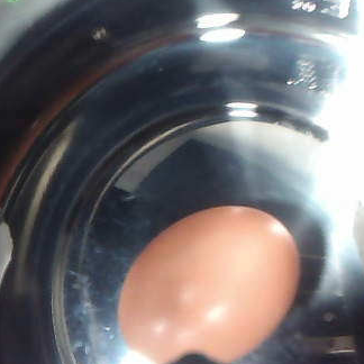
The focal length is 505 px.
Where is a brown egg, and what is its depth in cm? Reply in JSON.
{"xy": [210, 281], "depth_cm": 13.5}
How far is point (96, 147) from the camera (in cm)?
19.8
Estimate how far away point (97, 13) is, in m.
0.16
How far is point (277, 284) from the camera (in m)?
0.14
